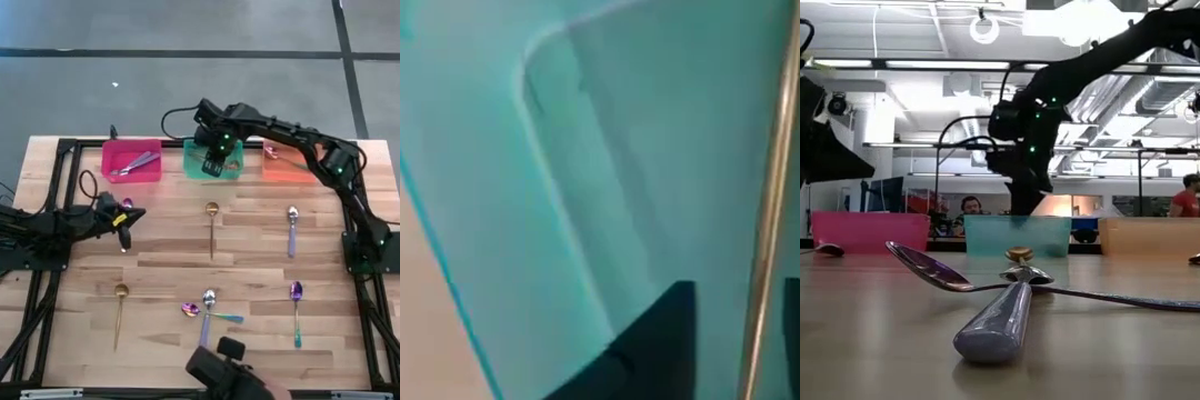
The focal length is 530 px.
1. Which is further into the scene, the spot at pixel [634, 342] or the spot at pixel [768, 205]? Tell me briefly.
That would be the spot at pixel [768, 205].
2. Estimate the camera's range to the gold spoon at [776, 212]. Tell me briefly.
It's roughly 0.154 m from the lens.
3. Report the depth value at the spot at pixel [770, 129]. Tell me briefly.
Looks like 0.154 m.
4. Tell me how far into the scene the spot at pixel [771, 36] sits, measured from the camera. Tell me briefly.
It's roughly 0.153 m from the lens.
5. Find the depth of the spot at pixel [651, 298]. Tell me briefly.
Around 0.162 m.
